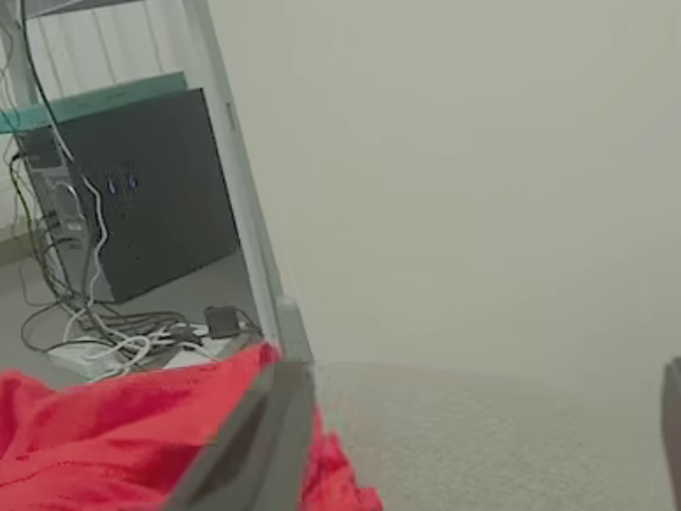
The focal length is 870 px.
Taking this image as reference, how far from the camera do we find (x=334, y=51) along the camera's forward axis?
0.955 meters

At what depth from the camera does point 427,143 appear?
2.952ft

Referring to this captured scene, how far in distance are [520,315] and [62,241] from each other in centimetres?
140.5

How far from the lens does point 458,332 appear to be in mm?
953

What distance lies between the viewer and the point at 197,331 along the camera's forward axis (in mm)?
1678

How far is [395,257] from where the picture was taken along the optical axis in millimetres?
989

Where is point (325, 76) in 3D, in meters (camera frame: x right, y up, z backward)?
(-0.013, 0.195, -0.975)

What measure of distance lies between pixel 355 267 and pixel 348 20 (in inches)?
11.25

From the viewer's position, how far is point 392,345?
3.407ft

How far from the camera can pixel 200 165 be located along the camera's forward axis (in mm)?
2259

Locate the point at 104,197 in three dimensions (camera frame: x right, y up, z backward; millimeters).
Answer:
(-508, 124, -2009)

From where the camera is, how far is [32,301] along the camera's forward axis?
2.685 m

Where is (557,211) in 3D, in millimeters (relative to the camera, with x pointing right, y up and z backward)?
(204, 42, -801)

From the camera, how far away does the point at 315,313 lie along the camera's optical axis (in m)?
1.136

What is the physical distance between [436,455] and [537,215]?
0.430 meters
